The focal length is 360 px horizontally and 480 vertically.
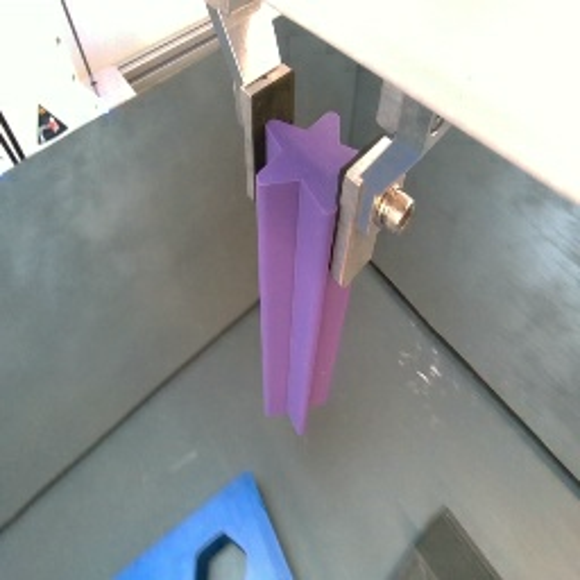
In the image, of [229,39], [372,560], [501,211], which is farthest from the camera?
[501,211]

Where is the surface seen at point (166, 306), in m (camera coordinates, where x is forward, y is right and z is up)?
(0.379, -0.125, -0.012)

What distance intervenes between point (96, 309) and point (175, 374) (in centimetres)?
9.8

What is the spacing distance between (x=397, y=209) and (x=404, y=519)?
0.949 ft

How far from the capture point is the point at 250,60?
0.13 m

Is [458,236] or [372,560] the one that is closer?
[372,560]

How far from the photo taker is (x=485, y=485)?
33.4 cm

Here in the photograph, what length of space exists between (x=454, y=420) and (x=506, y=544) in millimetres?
89

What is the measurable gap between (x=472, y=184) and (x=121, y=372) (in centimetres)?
39.9

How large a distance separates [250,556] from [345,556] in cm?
9.4

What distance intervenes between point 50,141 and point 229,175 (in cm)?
22.2

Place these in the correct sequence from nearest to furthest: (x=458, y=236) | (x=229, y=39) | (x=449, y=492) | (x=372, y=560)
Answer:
1. (x=229, y=39)
2. (x=372, y=560)
3. (x=449, y=492)
4. (x=458, y=236)

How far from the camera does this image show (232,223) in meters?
0.41

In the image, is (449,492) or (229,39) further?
(449,492)

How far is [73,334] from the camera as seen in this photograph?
341 mm

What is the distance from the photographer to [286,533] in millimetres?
323

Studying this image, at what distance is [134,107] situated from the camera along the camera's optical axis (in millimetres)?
349

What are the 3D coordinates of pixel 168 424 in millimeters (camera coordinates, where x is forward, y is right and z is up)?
(371, -120, -104)

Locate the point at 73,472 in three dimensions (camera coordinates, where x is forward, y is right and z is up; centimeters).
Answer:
(35.3, -21.0, -13.6)

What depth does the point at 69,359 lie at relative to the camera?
1.119 ft

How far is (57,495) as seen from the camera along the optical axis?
0.34 meters

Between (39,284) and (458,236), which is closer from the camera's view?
(39,284)

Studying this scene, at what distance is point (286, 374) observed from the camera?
0.22 metres
